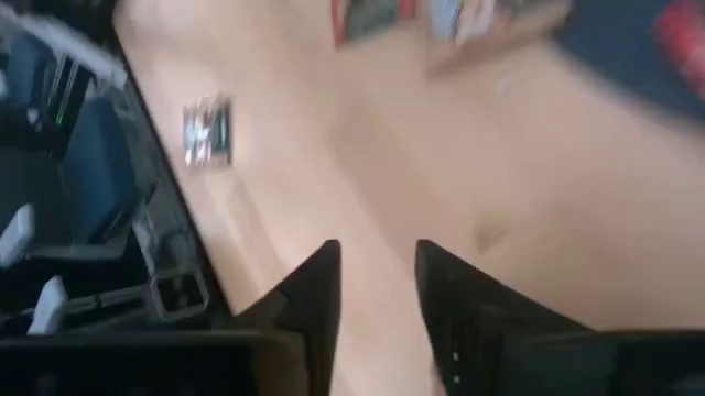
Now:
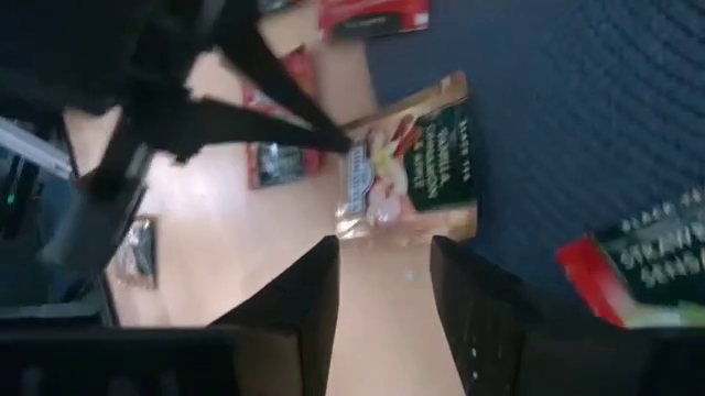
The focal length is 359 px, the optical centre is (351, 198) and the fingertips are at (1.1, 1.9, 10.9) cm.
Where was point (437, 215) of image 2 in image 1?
[533, 14]
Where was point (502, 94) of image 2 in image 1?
out of view
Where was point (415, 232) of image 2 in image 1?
[509, 38]
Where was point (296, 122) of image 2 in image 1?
out of view
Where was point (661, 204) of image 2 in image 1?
out of view
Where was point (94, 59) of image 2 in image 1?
out of view
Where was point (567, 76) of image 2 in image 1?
out of view
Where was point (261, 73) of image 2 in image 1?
out of view
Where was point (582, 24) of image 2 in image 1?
out of view
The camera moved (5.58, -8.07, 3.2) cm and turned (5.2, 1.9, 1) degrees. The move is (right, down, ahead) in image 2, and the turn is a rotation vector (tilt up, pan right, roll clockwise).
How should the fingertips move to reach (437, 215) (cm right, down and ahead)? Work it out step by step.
In image 1: (533, 14)
Lens distortion: small
Corrected for the turn = (533, 14) rotated by (-5.2, -1.9, -1) degrees = (509, 53)
Parallax in y = 53 - 215 = -162 px
Pixels from centre = 53 - 198 = -145 px
Depth = (focal length · move down - pixels from centre · move ahead) / parallax = (359 · (-8.07) - (-145) · 3.2) / (-162) = (-2897.13 - (-464)) / (-162) = -2433.13 / (-162) = 15.0 cm
Right of the camera = (x - centre x) · depth / focal length = (437 - 351) · 15.0 / 359 = 3.6 cm
Down from the camera = (y - centre y) · depth / focal length = (215 - 198) · 15.0 / 359 = 0.7 cm
From the fingertips = (right, down, depth) - fingertips = (3.6, 0.7, 15.0) - (1.1, 1.9, 10.9) = (2.5, -1.2, 4.1) cm
Between the fingers? no
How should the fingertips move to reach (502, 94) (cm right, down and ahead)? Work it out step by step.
In image 1: out of view, so can't triangulate
Depth ≈ 14.2 cm
Right of the camera = (x - centre x) · depth / focal length = (502 - 351) · 14.2 / 359 = 6.0 cm
Down from the camera = (y - centre y) · depth / focal length = (94 - 198) · 14.2 / 359 = -4.1 cm
From the fingertips = (right, down, depth) - fingertips = (6.0, -4.1, 14.2) - (1.1, 1.9, 10.9) = (4.9, -6.0, 3.3) cm
Between the fingers? no
